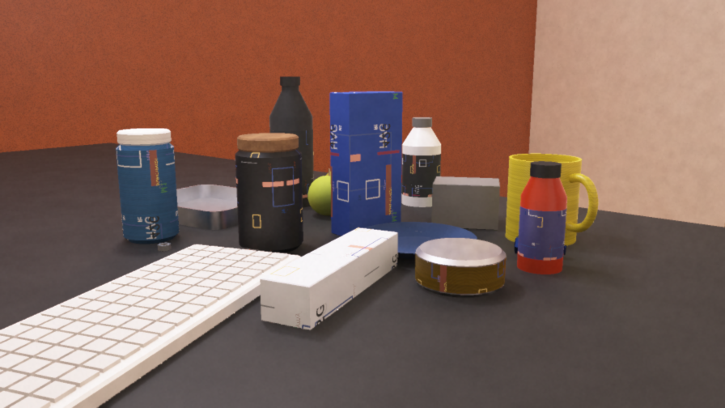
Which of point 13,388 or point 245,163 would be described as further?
point 245,163

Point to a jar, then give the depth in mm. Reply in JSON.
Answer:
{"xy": [147, 185], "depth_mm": 704}

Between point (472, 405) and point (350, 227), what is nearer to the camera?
point (472, 405)

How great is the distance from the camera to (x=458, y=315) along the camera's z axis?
1.668 feet

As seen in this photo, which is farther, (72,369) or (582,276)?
(582,276)

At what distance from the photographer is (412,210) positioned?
0.898 m

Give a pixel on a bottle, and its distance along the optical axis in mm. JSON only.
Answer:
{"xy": [420, 163], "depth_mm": 910}

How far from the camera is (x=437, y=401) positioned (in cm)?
37.5

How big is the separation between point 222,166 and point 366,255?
84.4cm

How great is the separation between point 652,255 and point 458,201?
0.235 meters

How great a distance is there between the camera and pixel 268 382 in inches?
15.65

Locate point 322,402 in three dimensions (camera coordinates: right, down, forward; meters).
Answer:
(-0.025, 0.122, 0.373)

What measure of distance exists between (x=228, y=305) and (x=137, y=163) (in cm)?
27.9

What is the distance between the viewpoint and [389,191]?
772mm

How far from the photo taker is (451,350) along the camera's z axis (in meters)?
0.443

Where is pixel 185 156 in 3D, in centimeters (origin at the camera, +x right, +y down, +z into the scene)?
(-43.5, -11.7, 149.5)

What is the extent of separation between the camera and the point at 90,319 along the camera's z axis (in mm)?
457

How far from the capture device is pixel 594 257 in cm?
66.8

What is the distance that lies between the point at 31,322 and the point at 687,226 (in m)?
0.767

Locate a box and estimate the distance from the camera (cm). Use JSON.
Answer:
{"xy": [365, 159], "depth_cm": 73.8}
